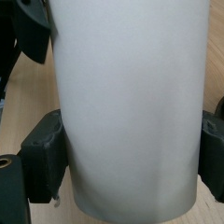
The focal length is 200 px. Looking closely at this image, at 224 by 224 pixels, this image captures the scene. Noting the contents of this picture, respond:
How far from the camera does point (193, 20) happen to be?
0.061m

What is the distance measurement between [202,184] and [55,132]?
0.161m

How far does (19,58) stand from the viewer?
0.392 m

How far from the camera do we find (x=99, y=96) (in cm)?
6.5

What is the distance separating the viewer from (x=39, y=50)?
7.6 cm

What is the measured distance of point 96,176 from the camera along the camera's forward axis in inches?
2.93

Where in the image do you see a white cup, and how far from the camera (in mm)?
(129, 107), 64 mm

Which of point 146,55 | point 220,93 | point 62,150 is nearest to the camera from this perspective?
point 146,55

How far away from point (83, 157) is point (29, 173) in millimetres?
19

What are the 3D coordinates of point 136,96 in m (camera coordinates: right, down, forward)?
(0.008, -0.005, 0.063)

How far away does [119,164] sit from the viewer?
70mm

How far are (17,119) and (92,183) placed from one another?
24.2 cm

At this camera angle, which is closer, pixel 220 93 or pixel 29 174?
pixel 29 174

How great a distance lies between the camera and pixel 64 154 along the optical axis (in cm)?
8.2

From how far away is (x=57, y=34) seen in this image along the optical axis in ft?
0.221

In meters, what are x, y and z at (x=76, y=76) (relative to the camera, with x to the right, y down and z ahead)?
(-0.012, -0.011, 0.066)

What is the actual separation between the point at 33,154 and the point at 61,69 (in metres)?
0.030

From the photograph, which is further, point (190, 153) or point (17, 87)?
point (17, 87)
